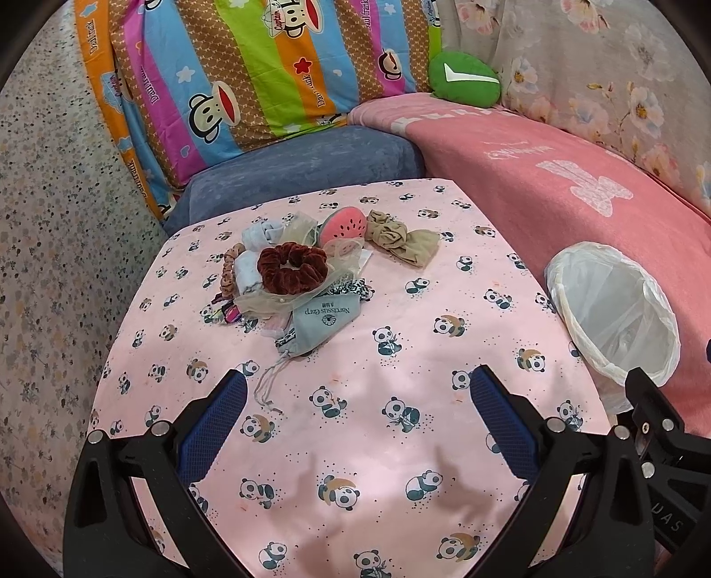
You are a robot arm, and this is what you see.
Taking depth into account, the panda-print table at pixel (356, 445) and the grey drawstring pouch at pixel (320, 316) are 139 mm apart.
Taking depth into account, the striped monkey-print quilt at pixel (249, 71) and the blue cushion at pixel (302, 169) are 460 mm apart.
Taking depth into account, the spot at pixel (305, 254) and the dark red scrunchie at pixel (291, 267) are 22 mm apart.
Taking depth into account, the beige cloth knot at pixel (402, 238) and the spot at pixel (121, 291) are 707 mm apart.
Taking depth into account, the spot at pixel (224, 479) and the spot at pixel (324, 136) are 1051 mm apart.
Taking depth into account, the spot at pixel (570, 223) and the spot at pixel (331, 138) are 819 mm apart.
